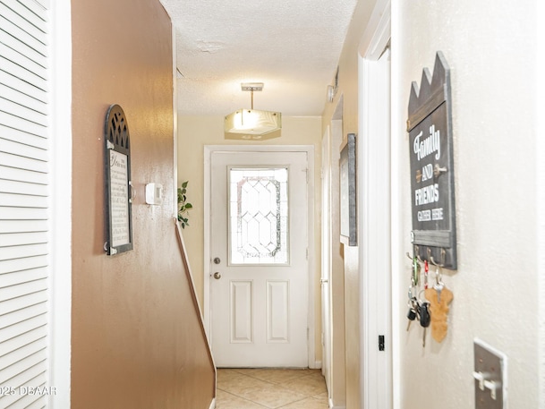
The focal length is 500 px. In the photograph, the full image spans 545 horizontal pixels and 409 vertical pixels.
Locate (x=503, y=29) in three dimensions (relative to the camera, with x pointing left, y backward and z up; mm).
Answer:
(-346, -752, 263)

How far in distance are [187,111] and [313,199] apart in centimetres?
143

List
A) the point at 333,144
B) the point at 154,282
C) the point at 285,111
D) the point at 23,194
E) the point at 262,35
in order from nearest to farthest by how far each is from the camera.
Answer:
the point at 23,194
the point at 154,282
the point at 262,35
the point at 333,144
the point at 285,111

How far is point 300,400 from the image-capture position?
385 centimetres

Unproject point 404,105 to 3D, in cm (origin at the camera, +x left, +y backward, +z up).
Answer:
(-34, -129, 26)

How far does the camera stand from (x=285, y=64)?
3228mm

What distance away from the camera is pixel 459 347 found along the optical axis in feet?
3.11

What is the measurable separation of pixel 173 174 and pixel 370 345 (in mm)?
1305

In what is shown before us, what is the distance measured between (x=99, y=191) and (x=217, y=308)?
11.0 ft

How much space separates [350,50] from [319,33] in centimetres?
25

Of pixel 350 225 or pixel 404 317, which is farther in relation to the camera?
pixel 350 225

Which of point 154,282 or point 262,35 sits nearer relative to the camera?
point 154,282

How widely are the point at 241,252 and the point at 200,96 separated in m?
1.54

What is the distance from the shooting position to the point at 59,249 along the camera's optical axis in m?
1.27

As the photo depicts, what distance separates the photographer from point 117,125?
165 centimetres

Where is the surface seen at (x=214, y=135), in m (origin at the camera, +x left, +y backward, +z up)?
(0.55, -4.75, 0.66)

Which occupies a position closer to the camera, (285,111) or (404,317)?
(404,317)

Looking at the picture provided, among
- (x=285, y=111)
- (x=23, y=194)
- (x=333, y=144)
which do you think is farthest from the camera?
(x=285, y=111)

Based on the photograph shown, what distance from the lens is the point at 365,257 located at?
2049 millimetres

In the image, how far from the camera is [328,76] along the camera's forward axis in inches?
138

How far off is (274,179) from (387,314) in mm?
2813

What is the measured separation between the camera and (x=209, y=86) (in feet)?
12.1

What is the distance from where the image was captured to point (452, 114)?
963 millimetres
